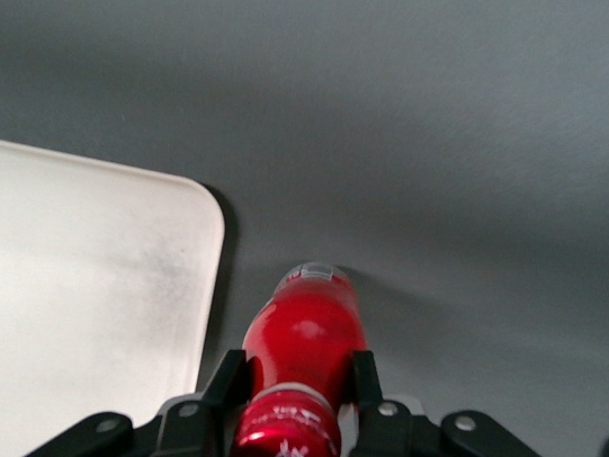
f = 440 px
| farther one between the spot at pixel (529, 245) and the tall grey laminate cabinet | Not in this picture |
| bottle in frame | Y |
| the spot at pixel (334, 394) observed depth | 0.134 metres |
